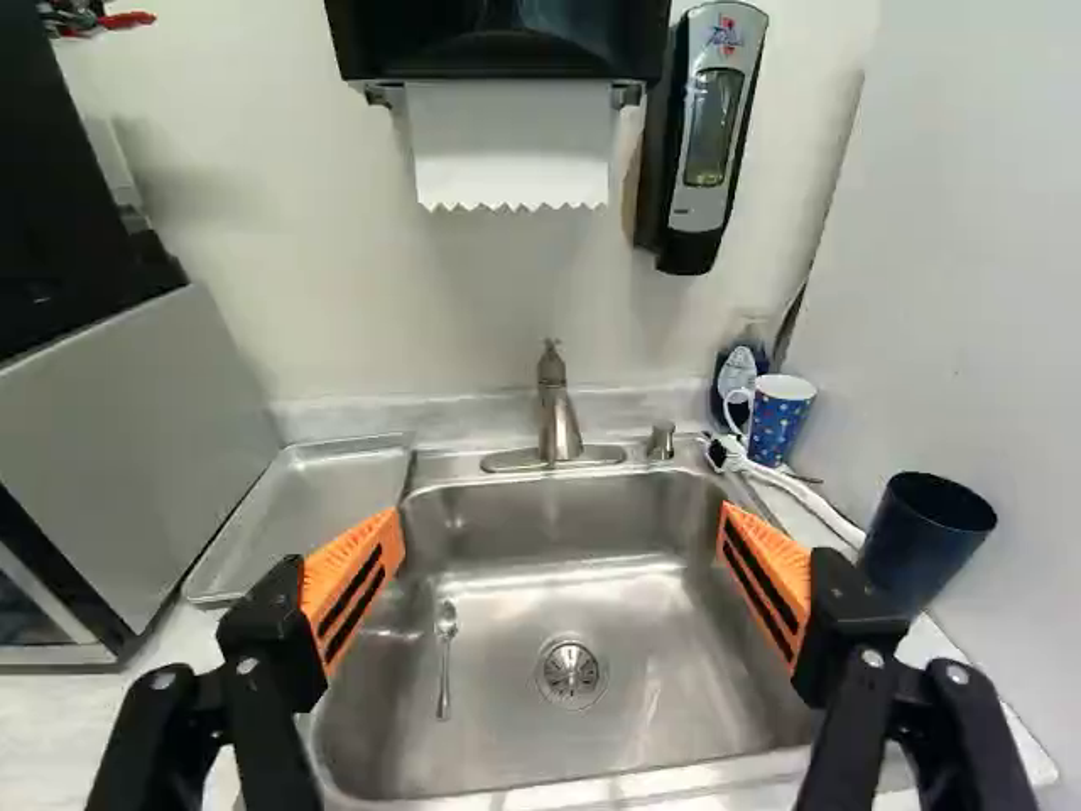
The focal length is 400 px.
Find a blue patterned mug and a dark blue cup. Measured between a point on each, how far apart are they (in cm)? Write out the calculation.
Blue patterned mug: at (782, 397), depth ≈ 61.4 cm
Dark blue cup: at (929, 524), depth ≈ 36.5 cm
Offset in the image plane ≈ 13.2 cm
Depth offset = 61.4 - 36.5 = 24.9 cm
Distance = √(offset in the image plane² + depth offset²) = √(13.2² + 24.9²) = 28.2 cm
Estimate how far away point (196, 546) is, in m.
0.530
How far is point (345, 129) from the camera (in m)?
0.524
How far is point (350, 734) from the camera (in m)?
0.415
